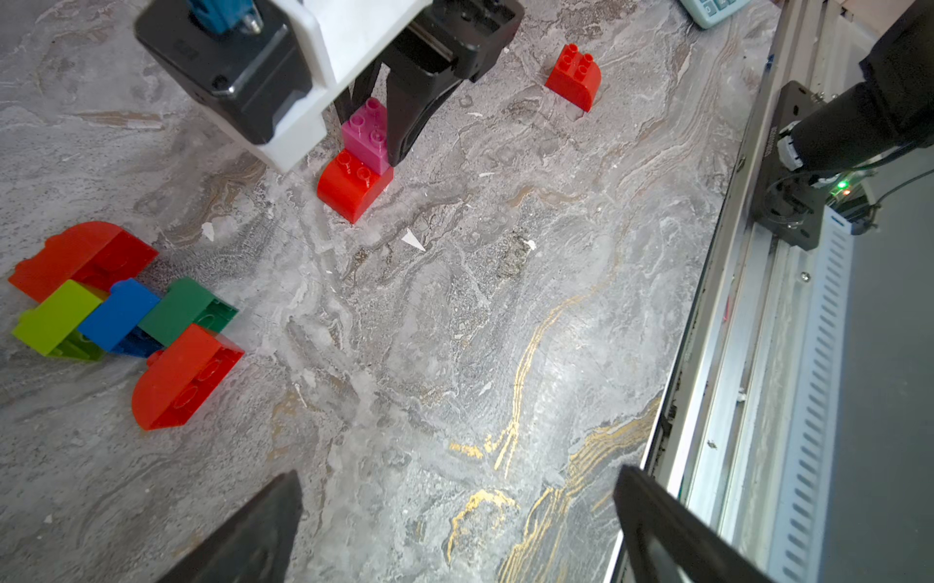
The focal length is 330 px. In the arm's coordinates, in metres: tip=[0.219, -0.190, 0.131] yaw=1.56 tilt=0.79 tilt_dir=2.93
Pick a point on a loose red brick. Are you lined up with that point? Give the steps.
Loose red brick: at (572, 76)
Going straight down, the gripper lands at: (423, 442)
Gap right in the image ~ 0.123 m
Gap up in the image ~ 0.279 m
Image right, in the arm's axes = (cos(yaw), sin(yaw)) = (cos(1.56), sin(1.56)) = (0.011, 1.000)
Image up, in the arm's axes = (-sin(yaw), cos(yaw)) = (-1.000, 0.011)
Move = gap right * image right + gap up * image up = 0.123 * (0.011, 1.000) + 0.279 * (-1.000, 0.011) = (-0.278, 0.126) m
Target = tip + move = (0.219, -0.190) + (-0.278, 0.126) = (-0.059, -0.064) m
Distance to move = sqrt((-0.278)**2 + 0.126**2) = 0.305 m
Lined up (within 0.02 m)? 0.305 >= 0.02, so no
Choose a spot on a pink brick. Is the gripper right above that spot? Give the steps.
Pink brick: at (366, 134)
Going straight down, the gripper lands at: (423, 442)
Gap right in the image ~ -0.043 m
Gap up in the image ~ 0.170 m
Image right, in the arm's axes = (cos(yaw), sin(yaw)) = (cos(1.56), sin(1.56)) = (0.011, 1.000)
Image up, in the arm's axes = (-sin(yaw), cos(yaw)) = (-1.000, 0.011)
Move = gap right * image right + gap up * image up = -0.043 * (0.011, 1.000) + 0.170 * (-1.000, 0.011) = (-0.170, -0.041) m
Target = tip + move = (0.219, -0.190) + (-0.170, -0.041) = (0.049, -0.231) m
Distance to move = sqrt((-0.170)**2 + (-0.041)**2) = 0.175 m
Lined up (within 0.02 m)? 0.175 >= 0.02, so no
